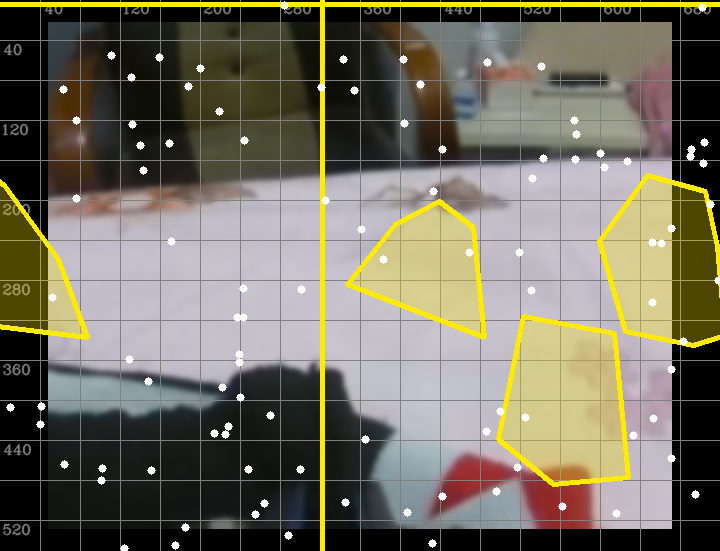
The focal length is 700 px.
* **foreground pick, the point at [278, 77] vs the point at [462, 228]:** The point at [462, 228]
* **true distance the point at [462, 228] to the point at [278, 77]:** 1.00 m
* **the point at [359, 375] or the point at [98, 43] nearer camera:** The point at [359, 375]
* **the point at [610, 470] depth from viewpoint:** 0.17 m
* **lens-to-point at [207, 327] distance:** 0.23 m
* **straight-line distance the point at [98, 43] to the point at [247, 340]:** 1.08 m
